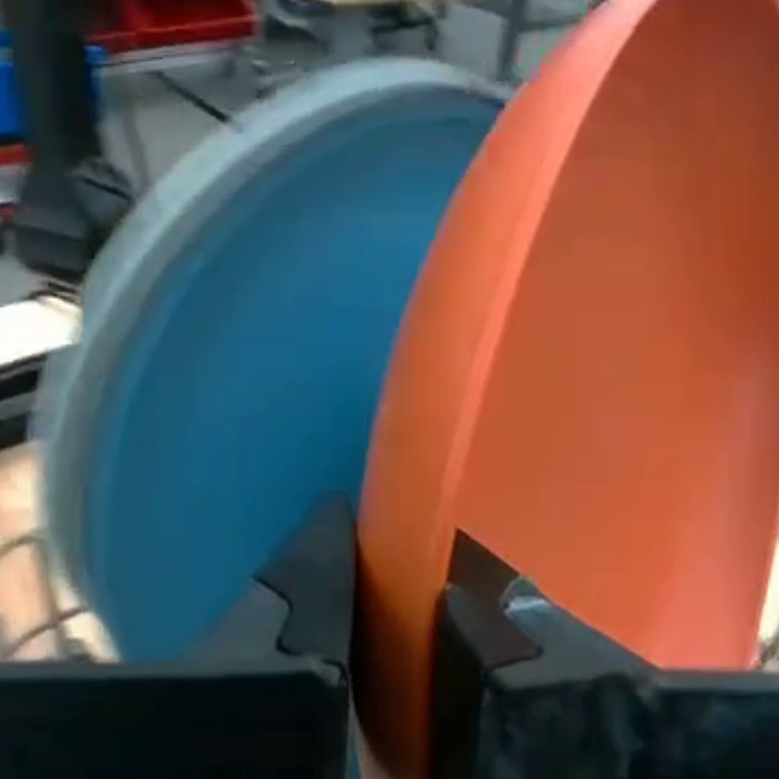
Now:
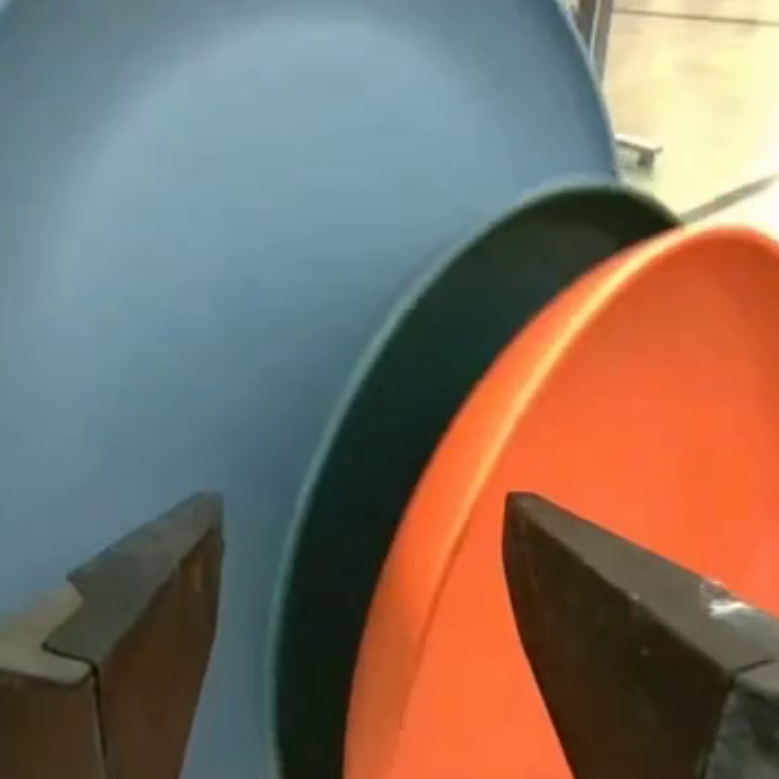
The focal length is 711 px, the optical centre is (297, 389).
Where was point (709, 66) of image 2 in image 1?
hidden
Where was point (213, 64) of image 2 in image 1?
[332, 252]
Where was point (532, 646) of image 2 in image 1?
on the gripper
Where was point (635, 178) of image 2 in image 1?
hidden
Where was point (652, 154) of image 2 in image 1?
hidden
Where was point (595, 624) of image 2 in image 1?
on the gripper
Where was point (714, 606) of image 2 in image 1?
on the gripper
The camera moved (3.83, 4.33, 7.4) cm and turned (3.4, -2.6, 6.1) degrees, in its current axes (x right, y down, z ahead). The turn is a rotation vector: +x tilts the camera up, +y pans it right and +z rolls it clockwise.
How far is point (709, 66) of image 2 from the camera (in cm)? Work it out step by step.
Match in image 1: hidden, so can't triangulate
Depth ≈ 343.6 cm
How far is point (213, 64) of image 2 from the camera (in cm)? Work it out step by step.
Match in image 1: (332, 252)
Lens distortion: small
Corrected for the turn = (332, 252) rotated by (-3.4, 2.6, -6.1) degrees = (351, 290)
Shift in y = 290 - 64 = 226 px
Pixels from centre = 290 - 389 = -99 px
Depth = (focal length * move down - pixels from centre * move ahead) / shift = (711 * 4.33 - (-99) * 7.4) / 226 = (3078.63 - (-732.6)) / 226 = 3811.23 / 226 = 16.9 cm
